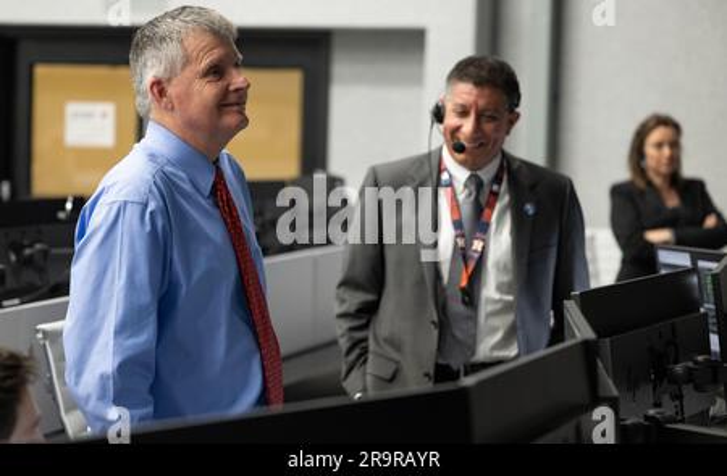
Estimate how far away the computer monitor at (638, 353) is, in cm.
467.2
